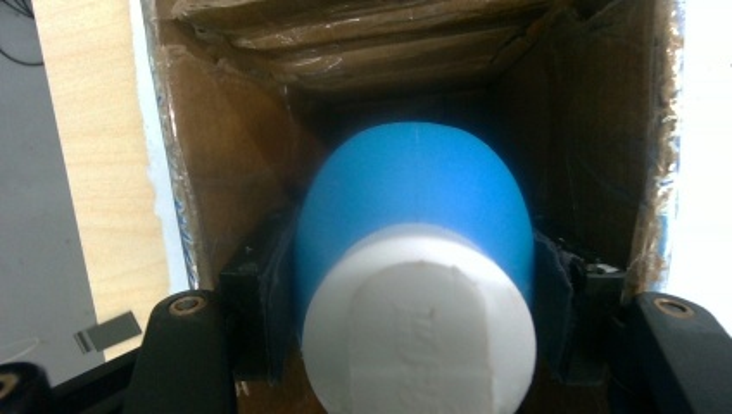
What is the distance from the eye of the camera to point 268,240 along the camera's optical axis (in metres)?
0.08

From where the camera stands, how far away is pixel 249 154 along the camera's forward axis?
0.374ft

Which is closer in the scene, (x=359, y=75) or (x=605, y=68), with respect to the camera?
(x=605, y=68)

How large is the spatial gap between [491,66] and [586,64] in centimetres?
7.0

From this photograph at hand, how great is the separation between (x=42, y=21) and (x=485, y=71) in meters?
0.33

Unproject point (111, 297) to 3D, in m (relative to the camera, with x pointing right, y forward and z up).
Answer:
(-0.207, 0.302, -0.073)

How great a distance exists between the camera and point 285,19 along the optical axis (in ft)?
0.32

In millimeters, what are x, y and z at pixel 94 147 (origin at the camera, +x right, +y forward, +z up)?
(-209, 285, 46)

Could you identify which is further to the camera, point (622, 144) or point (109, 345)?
point (109, 345)

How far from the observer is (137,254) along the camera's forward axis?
0.29 meters

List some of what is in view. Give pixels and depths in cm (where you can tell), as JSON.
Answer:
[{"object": "blue bottle", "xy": [415, 197]}, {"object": "white cap", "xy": [418, 321], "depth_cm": 5.7}]

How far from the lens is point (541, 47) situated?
12.4cm

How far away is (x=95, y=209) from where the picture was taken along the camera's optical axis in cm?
29.2

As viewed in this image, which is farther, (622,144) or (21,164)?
(21,164)

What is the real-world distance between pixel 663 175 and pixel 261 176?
96 millimetres

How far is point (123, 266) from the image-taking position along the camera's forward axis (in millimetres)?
296

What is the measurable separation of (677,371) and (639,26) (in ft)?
0.21

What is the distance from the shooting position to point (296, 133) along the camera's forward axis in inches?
6.05
